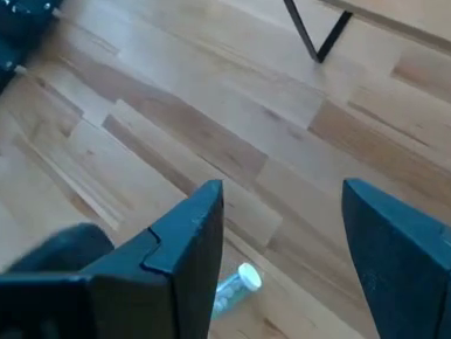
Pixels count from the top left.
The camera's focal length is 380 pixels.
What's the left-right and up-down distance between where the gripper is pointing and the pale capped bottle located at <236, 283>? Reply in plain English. Lining up the fingers on the pale capped bottle located at <236, 283> means moving them 1.1 in to the left and 8.8 in down.
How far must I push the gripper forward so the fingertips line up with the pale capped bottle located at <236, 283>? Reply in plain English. Looking down the gripper's axis, the fingertips are behind the pale capped bottle located at <236, 283> by 8.1 in.
